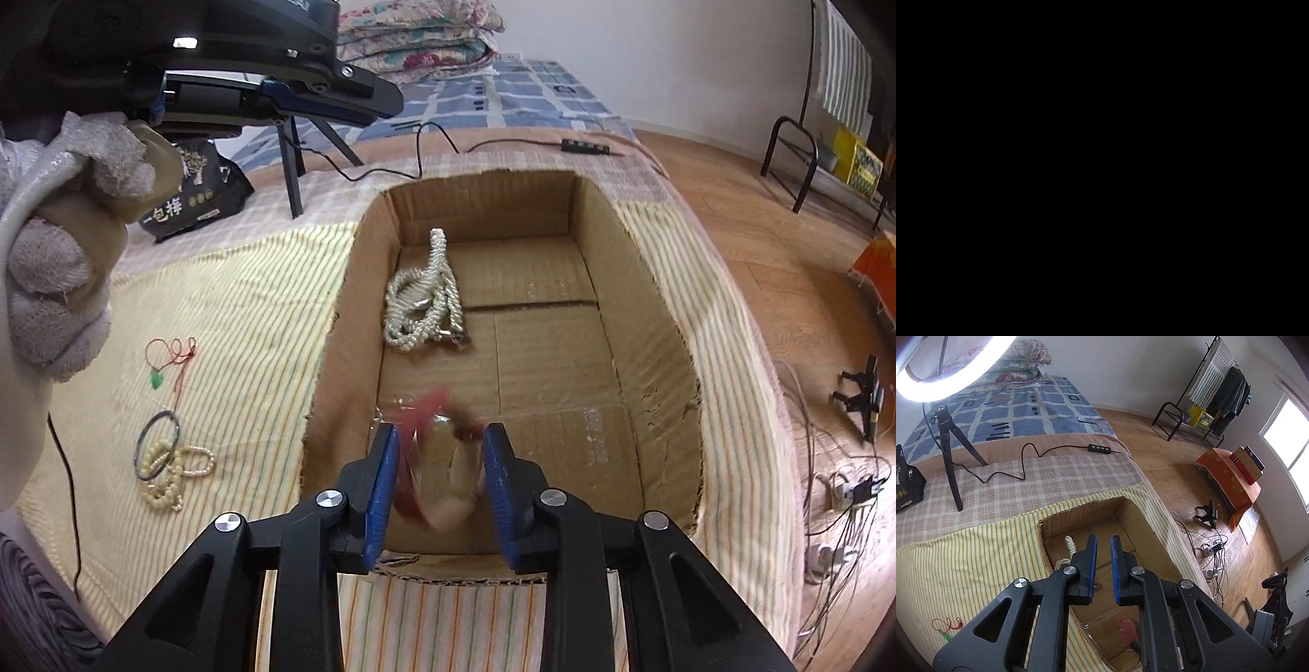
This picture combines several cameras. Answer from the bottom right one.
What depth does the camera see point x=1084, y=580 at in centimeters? 7.2 cm.
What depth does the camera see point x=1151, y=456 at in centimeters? 119.9 cm.
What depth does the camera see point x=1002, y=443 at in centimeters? 35.6 cm.
